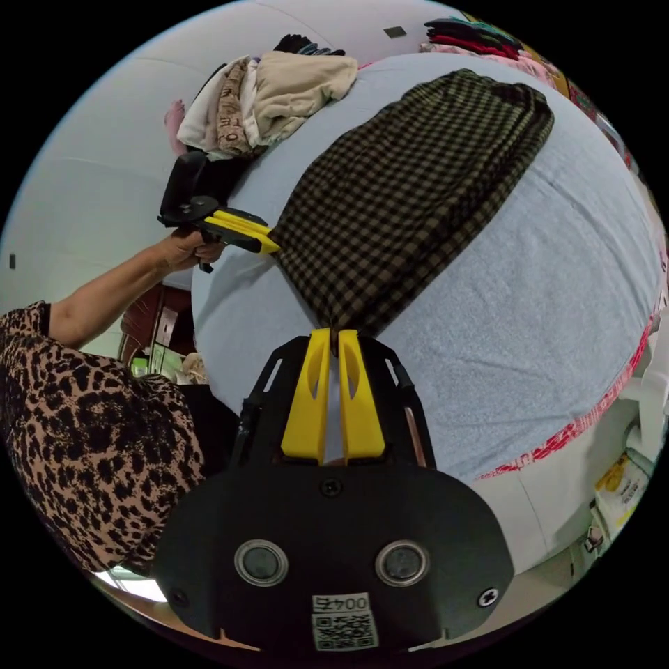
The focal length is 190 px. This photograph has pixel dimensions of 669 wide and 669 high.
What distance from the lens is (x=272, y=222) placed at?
0.328 meters

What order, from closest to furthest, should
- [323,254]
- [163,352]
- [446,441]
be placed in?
[446,441], [323,254], [163,352]

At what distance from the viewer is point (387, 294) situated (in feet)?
0.594

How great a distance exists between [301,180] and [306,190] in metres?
0.032

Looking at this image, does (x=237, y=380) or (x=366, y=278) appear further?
(x=237, y=380)

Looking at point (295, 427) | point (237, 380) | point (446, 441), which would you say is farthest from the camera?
point (237, 380)

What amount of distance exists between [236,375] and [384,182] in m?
0.390

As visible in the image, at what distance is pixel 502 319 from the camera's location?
12.8 centimetres

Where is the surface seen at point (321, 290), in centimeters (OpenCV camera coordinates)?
(-1.5, -5.5, 21.5)

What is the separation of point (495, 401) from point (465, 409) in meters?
0.028

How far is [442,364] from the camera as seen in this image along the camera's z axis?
6.15 inches

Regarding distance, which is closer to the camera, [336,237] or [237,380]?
[336,237]

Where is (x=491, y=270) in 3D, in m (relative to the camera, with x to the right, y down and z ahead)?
(0.142, -0.062, 0.134)

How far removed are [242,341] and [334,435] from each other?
23.9 centimetres

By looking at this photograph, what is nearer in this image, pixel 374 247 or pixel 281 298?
pixel 374 247

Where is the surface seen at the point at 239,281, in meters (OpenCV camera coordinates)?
(-0.200, -0.122, 0.368)

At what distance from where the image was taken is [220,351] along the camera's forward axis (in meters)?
0.394

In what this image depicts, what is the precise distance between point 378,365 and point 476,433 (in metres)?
0.129

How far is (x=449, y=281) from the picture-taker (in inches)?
6.18

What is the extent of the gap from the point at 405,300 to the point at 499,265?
0.321ft

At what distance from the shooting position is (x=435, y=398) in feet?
0.513

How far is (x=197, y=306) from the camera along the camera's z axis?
1.763 ft

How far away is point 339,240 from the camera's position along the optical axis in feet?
0.690
